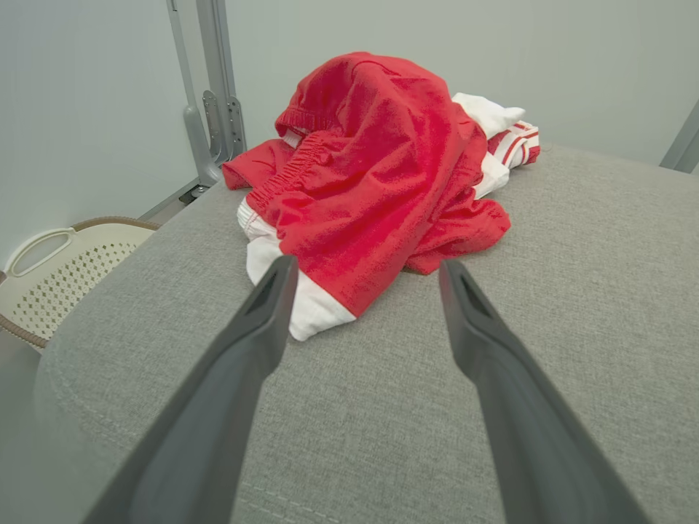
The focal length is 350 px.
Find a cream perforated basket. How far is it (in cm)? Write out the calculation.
Location: (74, 268)
Edge pixels: (2, 327), (107, 216)
Size in pixels = √((107 - 2)² + (327 - 216)²) = 153 px
Real size ≈ 20.9 cm
Distance = focal length × real size / size in pixels = 350 × 20.9 / 153 = 47.8 cm
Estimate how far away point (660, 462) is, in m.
0.157
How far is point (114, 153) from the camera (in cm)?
56.7
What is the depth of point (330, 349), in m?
0.193
